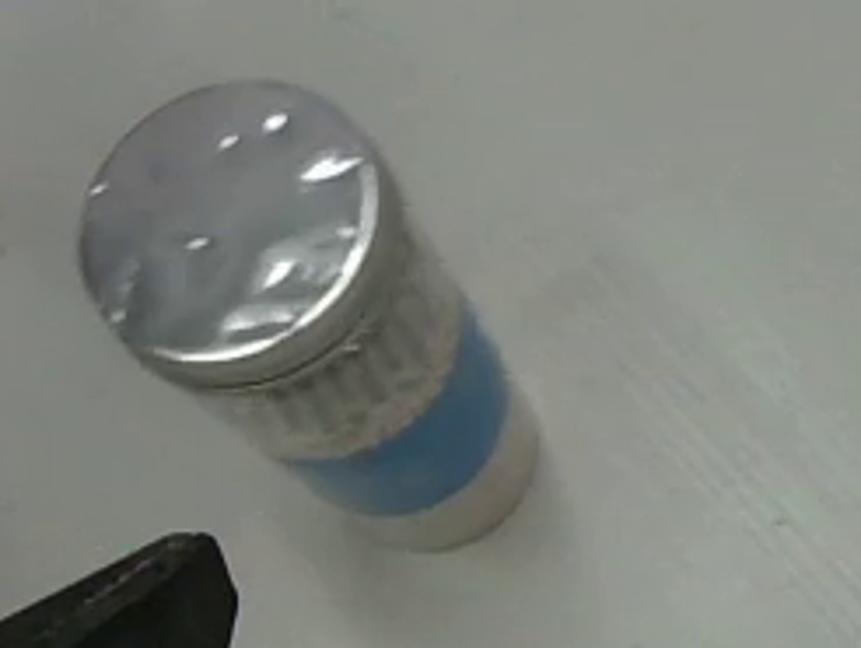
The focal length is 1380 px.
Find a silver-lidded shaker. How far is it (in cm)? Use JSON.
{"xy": [250, 253], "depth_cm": 24.2}
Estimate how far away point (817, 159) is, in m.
0.398
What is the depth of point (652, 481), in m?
0.372
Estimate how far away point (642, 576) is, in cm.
36.4
